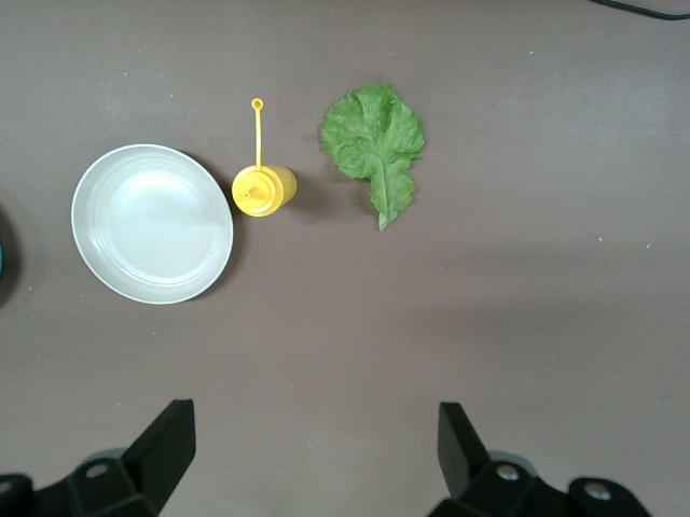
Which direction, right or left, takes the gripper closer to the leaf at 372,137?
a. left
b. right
b
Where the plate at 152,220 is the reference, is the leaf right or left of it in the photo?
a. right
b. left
a
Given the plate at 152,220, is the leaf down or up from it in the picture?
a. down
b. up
b
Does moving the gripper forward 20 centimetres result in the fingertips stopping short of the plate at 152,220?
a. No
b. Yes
b
